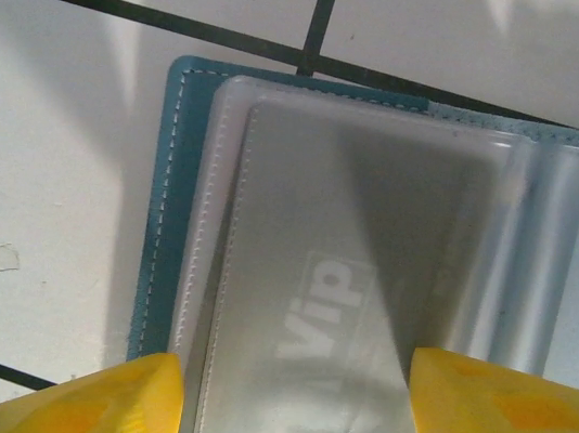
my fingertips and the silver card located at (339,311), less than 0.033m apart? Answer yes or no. Yes
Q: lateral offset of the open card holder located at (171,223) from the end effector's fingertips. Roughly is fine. Left 0.03m
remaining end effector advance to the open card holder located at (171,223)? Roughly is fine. Roughly 0.02m
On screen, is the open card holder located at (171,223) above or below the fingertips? Above
